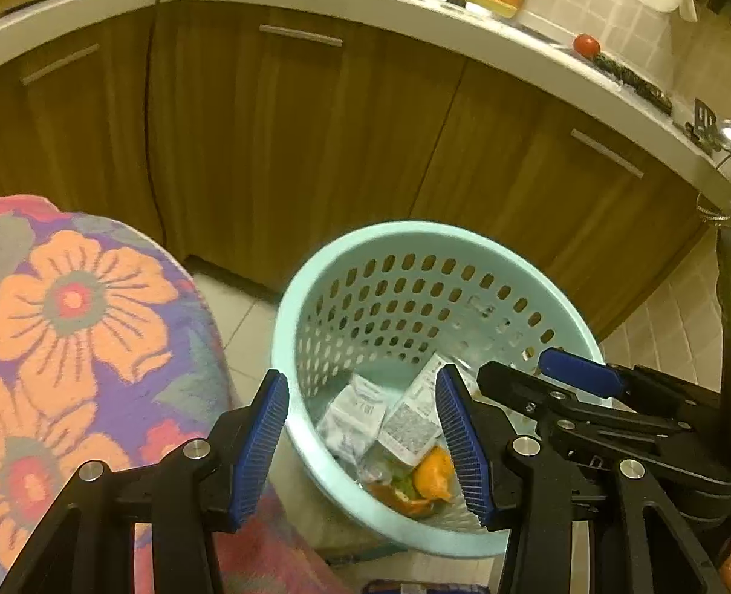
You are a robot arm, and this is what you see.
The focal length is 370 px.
Query: Tell me which of the spot at pixel <406, 379> and the spot at pixel <659, 394> is more distant from the lens.
Result: the spot at pixel <406, 379>
Query: Tell me which of the flowered tablecloth at <60, 343> and the floor at <345, 572> is more distant from the lens.
Result: the floor
Query: Tell me which of the spot at pixel <159, 209> and the spot at pixel <461, 49> is more distant from the lens.
Result: the spot at pixel <159, 209>
Query: Tell me which of the spot at pixel <277, 331> and the spot at pixel <409, 36> is more distant from the lens.
Result: the spot at pixel <409, 36>
Query: What is the distance between the camera and the spot at pixel <430, 484> (cm)?
Result: approx. 36.7 cm
Query: Work out how far the floor at <345, 572> is from the flowered tablecloth at <60, 343>. Give it in cm.
Result: approx. 79.0 cm
